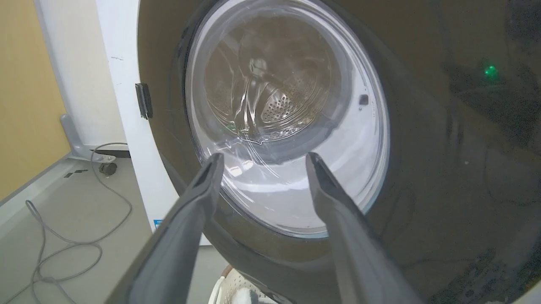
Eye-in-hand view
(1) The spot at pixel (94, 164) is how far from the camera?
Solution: 94.7 centimeters
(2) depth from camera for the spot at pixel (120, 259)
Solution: 58.0 centimeters
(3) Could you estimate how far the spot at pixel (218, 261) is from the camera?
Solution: 58.8 centimeters
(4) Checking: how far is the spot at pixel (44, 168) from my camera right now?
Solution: 77.5 centimeters
